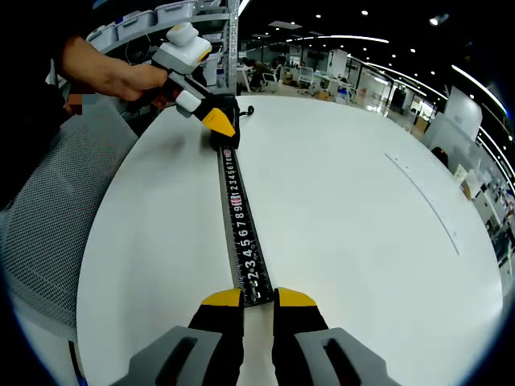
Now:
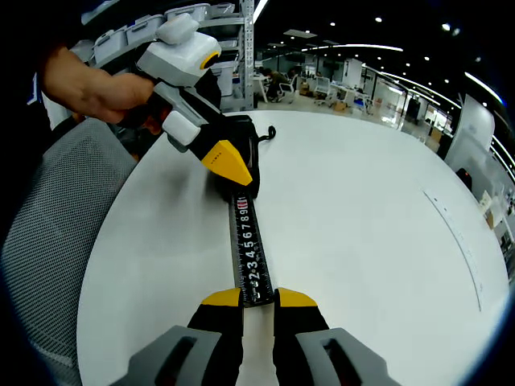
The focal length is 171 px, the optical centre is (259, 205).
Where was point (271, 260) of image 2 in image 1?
[247, 180]
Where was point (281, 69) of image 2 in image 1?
[265, 59]
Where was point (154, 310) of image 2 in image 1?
[159, 218]
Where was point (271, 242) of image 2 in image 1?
[247, 171]
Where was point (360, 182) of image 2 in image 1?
[320, 141]
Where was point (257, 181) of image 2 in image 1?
[238, 135]
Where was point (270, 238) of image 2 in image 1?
[246, 169]
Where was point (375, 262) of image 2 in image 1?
[329, 187]
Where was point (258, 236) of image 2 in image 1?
[237, 163]
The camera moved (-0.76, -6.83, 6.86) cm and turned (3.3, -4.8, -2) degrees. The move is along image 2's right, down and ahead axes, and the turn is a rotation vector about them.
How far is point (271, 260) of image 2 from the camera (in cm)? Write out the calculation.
In image 1: (247, 180)
Lens distortion: small
Corrected for the turn = (247, 180) rotated by (-3.3, 4.8, 2) degrees = (262, 190)
Shift in y = 190 - 260 = -70 px
Pixels from centre = 190 - 205 = -15 px
Depth = (focal length × move down - pixels from centre × move ahead) / shift = (171 × (-6.83) - (-15) × 6.86) / (-70) = (-1167.93 - (-102.9)) / (-70) = -1065.03 / (-70) = 15.2 cm
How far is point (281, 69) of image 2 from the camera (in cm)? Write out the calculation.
In image 1: (265, 59)
Lens distortion: too large to triangulate
Depth by eye ≈ 383.7 cm
